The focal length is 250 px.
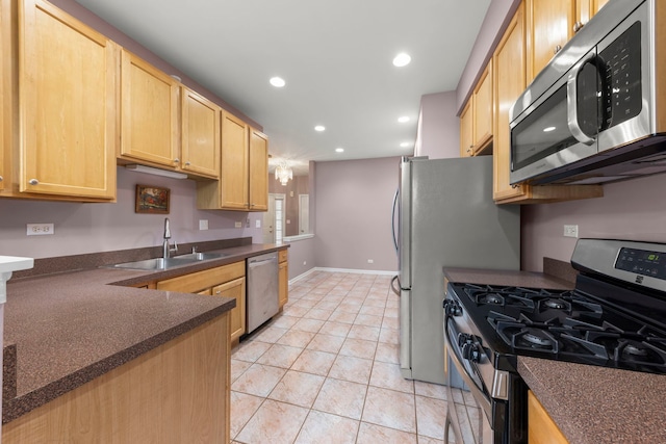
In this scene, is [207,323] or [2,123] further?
[2,123]

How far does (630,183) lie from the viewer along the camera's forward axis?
1.08 metres

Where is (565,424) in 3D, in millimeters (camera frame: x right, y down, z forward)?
(433, 378, 474)

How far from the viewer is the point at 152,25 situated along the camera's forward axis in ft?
6.21

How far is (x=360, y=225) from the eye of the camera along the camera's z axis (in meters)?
5.81

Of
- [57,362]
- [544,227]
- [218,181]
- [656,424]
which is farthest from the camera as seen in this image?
[218,181]

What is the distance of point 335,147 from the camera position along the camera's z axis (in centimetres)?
492

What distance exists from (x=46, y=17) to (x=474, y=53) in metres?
2.82

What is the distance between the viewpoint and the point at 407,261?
6.42 feet

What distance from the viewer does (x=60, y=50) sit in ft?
4.62

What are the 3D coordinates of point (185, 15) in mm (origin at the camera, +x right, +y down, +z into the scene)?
(-1033, -1453, 1787)

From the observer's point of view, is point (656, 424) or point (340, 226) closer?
point (656, 424)

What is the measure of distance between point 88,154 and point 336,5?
1.83 metres

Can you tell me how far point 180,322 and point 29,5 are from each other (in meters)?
1.81

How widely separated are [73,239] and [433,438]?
2.61m

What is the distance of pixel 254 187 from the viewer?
320cm

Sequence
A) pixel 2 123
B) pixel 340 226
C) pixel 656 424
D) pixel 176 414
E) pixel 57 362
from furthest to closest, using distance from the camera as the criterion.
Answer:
pixel 340 226 → pixel 2 123 → pixel 176 414 → pixel 57 362 → pixel 656 424

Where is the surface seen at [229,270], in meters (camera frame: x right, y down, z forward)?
(-0.95, 0.45, 2.33)

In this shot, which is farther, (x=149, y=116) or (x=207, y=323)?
(x=149, y=116)

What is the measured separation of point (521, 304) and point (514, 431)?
0.59 metres

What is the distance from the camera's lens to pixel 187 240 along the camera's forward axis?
2.66 meters

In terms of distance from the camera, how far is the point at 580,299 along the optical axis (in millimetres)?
1101

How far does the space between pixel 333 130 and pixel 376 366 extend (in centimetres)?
329
